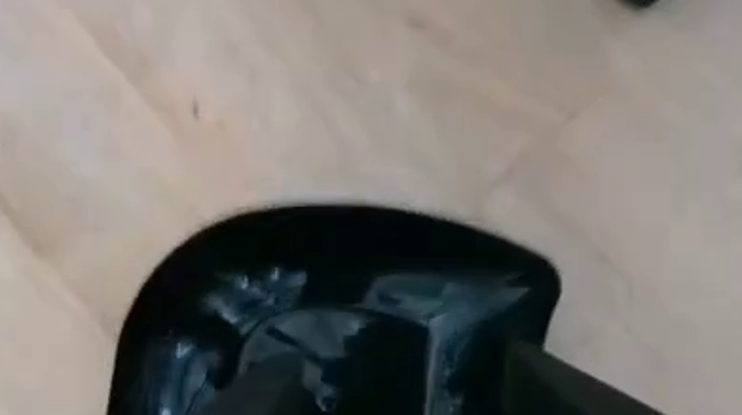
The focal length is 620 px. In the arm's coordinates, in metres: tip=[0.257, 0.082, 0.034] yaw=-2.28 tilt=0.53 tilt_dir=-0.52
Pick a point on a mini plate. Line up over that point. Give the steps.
Mini plate: at (333, 395)
Going straight down, the gripper lands at: (398, 365)
Error right in the image ≈ -0.015 m
Error up in the image ≈ -0.007 m
Image right, in the arm's axes = (cos(yaw), sin(yaw)) = (cos(-2.28), sin(-2.28)) = (-0.651, -0.759)
Image up, in the arm's axes = (-sin(yaw), cos(yaw)) = (0.759, -0.651)
Move = error right · image right + error up · image up = -0.015 · (-0.651, -0.759) + (-0.007) · (0.759, -0.651) = (0.004, 0.016) m
Target = tip + move = (0.257, 0.082) + (0.004, 0.016) = (0.261, 0.098) m
Length of the move = √(0.004² + 0.016²) = 0.016 m
Lined up before moving (within 0.02 m)? 0.016 < 0.02, so yes
